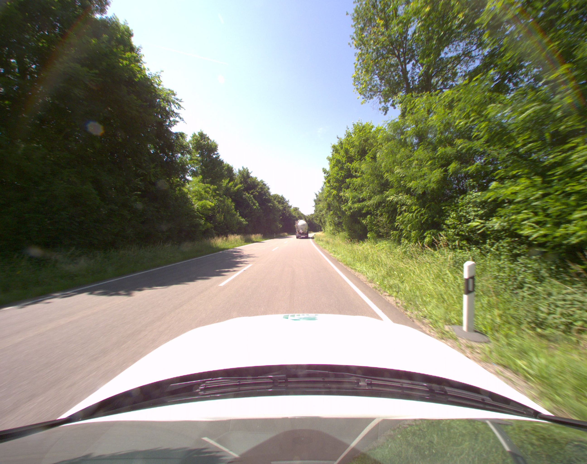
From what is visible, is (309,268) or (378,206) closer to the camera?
(309,268)

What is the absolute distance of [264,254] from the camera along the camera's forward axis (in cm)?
1544

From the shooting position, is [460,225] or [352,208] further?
[352,208]

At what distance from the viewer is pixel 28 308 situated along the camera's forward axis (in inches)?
181

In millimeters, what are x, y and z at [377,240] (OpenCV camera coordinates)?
(5729, 724, 15718)

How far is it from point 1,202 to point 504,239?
16533mm

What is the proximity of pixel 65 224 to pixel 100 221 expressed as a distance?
2.18m

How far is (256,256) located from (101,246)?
8465 millimetres

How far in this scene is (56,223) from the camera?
381 inches

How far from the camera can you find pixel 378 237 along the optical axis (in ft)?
53.7

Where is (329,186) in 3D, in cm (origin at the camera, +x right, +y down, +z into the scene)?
(315, -425, 2150)

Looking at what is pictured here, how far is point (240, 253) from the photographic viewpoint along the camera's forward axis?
1569 centimetres

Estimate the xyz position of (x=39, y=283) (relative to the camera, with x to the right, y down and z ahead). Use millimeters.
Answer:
(-7626, 1540, 6483)

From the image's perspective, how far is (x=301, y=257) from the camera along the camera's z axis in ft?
42.7

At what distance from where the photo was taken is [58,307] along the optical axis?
457cm

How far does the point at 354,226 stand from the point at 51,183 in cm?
2109

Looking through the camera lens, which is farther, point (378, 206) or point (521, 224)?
point (378, 206)

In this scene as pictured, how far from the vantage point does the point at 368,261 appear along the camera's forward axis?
10.2 meters

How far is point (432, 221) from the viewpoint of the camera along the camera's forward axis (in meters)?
9.92

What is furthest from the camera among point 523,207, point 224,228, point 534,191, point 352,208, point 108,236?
point 224,228

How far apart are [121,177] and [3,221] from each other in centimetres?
630

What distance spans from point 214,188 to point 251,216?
1651cm

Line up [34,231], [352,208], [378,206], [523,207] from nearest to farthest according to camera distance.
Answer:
1. [523,207]
2. [34,231]
3. [378,206]
4. [352,208]
